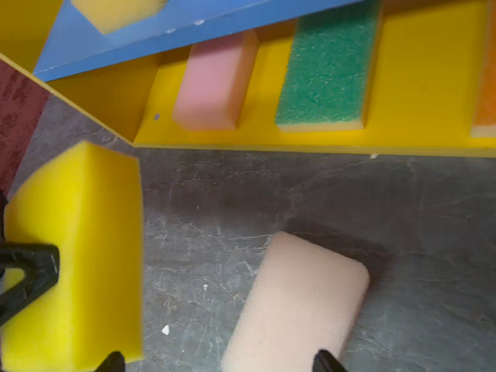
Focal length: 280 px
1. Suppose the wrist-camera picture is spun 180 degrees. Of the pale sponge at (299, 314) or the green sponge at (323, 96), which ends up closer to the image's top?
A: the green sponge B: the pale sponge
B
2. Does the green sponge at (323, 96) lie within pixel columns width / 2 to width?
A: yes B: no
A
